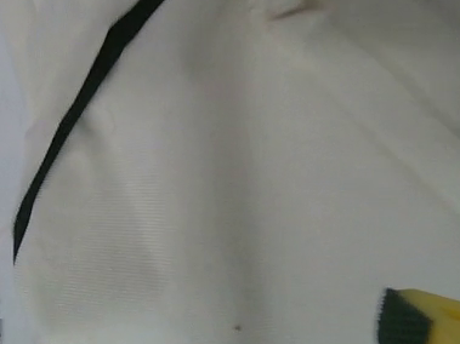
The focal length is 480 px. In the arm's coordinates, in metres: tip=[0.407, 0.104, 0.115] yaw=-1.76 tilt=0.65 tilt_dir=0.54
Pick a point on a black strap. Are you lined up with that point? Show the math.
Black strap: at (124, 30)
Spot straight below the gripper: (286, 242)
Gap right in the image ≈ -0.058 m
Gap up in the image ≈ 0.074 m
Image right, in the arm's axes = (cos(yaw), sin(yaw)) = (cos(-1.76), sin(-1.76)) = (-0.188, -0.982)
Image up, in the arm's axes = (-sin(yaw), cos(yaw)) = (0.982, -0.188)
Move = gap right × image right + gap up × image up = -0.058 × (-0.188, -0.982) + 0.074 × (0.982, -0.188) = (0.084, 0.043) m
Goal = tip + move = (0.407, 0.104) + (0.084, 0.043) = (0.491, 0.147) m
Length of the move = √(0.084² + 0.043²) = 0.094 m
Lined up (within 0.02 m)? 0.094 ≥ 0.02, so no
